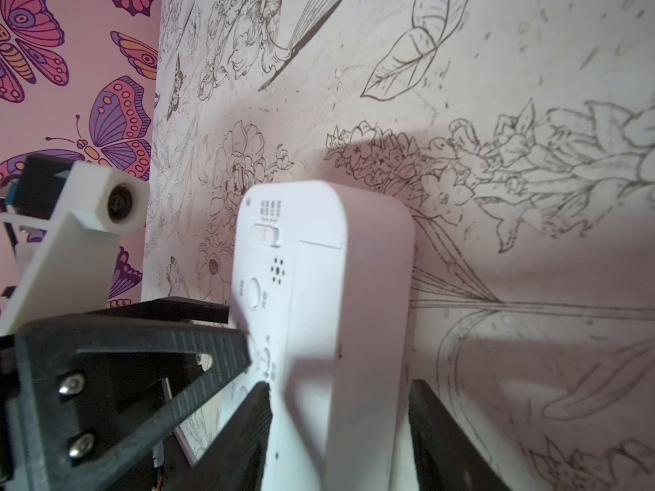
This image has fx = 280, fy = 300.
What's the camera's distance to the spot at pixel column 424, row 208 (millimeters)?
Approximately 114 mm

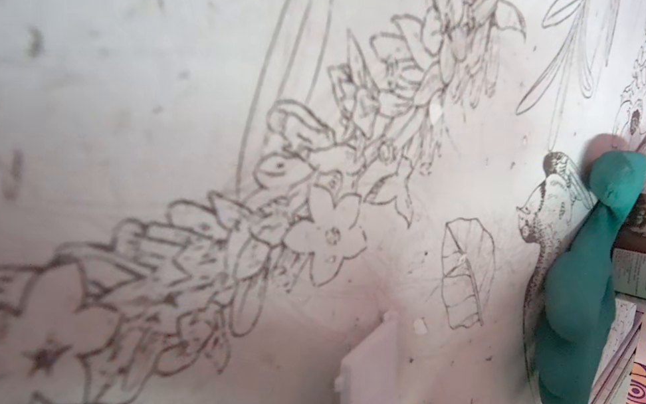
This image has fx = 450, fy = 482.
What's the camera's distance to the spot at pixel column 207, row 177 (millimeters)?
Approximately 75 mm

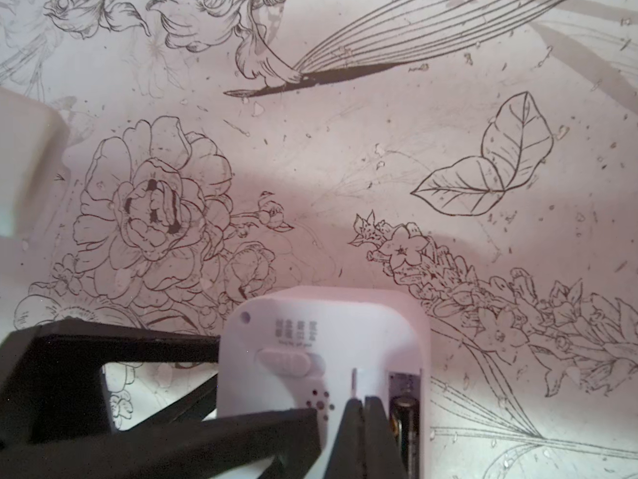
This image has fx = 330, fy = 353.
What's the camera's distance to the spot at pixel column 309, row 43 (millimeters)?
Approximately 175 mm

